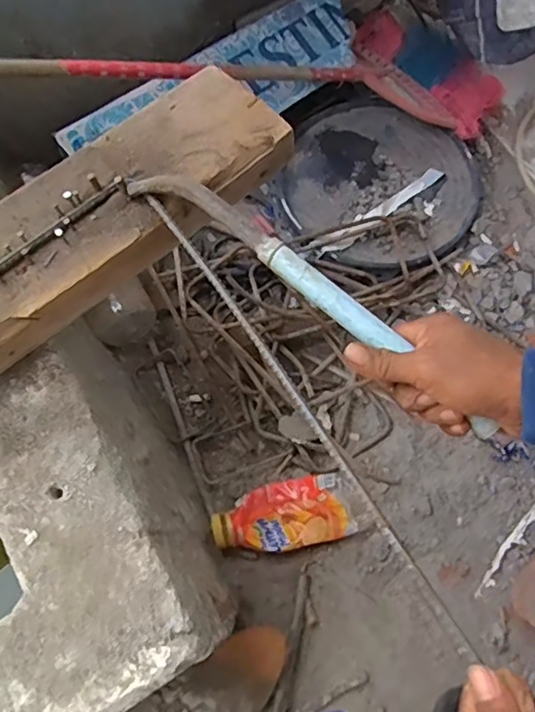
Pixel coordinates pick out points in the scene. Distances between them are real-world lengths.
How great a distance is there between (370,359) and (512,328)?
1.500ft

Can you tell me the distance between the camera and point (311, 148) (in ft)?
2.88

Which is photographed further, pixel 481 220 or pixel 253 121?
pixel 481 220

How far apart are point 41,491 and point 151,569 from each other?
10.9cm

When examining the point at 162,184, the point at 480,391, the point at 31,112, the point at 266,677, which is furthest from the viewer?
the point at 31,112

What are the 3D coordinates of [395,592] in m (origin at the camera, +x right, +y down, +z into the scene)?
(0.151, 0.278, 0.706)

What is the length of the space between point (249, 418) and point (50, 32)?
0.55m

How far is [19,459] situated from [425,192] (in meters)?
0.65

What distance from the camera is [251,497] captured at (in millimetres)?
726

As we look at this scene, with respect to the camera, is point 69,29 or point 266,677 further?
point 69,29

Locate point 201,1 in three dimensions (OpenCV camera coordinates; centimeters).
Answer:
(-9.1, -49.0, 79.3)

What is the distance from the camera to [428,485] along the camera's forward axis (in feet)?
2.43

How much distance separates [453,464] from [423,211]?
35.7cm

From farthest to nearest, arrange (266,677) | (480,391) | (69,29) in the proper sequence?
(69,29) > (266,677) > (480,391)

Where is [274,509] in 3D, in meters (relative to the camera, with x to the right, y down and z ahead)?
(0.009, 0.184, 0.721)

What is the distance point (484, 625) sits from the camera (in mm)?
686

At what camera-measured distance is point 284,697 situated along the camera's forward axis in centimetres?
67.0

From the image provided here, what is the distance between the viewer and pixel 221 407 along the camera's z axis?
792 millimetres

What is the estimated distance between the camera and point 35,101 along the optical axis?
0.83 m

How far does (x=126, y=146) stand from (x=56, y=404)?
22.9cm

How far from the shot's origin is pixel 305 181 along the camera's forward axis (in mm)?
862

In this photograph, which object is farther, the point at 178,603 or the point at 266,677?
the point at 266,677

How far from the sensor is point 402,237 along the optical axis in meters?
0.82
